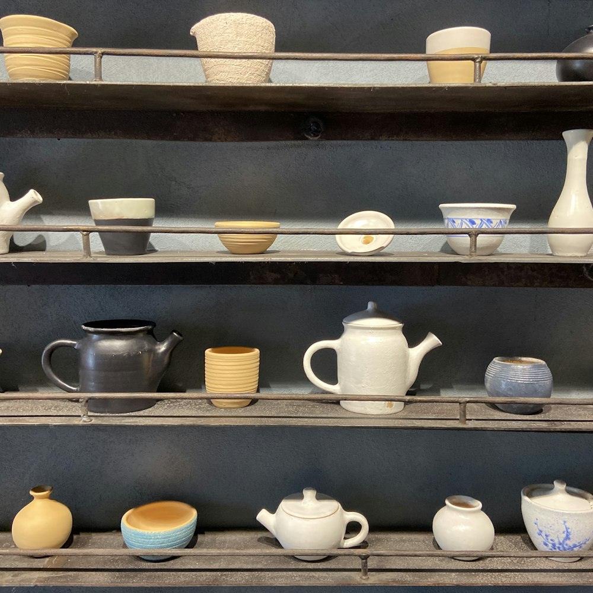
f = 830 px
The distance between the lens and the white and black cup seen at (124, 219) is 1.2 meters.
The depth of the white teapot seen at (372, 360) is 1.2 meters.
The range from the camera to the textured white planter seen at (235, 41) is 1.2 meters.
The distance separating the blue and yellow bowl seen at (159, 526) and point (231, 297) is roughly 0.4 meters.
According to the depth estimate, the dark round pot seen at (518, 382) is 1.2 meters from the camera.
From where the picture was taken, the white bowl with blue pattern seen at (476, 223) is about 1.2 meters away.
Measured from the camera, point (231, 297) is 1.4 meters away.
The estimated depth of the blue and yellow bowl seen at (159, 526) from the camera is 1.3 meters.
